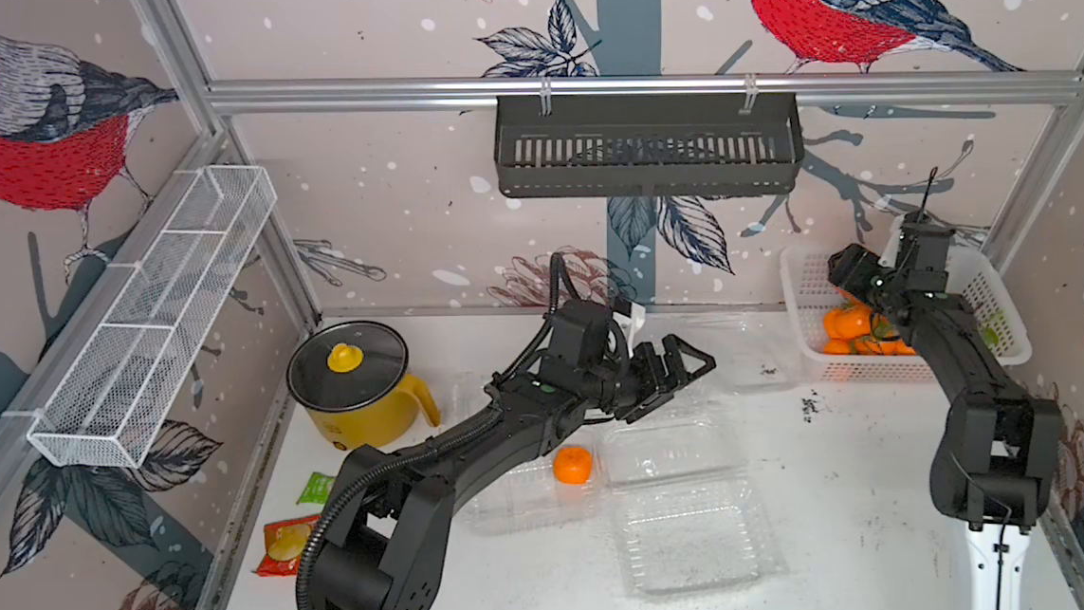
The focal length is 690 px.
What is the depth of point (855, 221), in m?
1.156
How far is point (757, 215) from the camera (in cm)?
114.8
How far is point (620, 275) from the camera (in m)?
1.235
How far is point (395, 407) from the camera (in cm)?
98.3
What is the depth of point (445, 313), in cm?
126.6
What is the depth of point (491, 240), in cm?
117.7
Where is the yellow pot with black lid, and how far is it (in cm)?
(353, 380), 108.3 cm
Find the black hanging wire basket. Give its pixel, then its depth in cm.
(734, 142), 95.6 cm
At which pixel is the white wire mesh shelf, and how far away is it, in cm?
(225, 205), 94.4 cm
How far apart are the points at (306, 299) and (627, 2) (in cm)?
74.4
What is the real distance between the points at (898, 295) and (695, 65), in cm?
41.8
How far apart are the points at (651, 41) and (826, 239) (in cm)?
46.3
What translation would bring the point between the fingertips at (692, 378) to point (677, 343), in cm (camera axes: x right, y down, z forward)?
-2.8, -4.3, -8.1
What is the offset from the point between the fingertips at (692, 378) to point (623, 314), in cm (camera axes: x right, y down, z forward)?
-9.0, -8.1, -2.6
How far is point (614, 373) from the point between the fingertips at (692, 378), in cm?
15.4
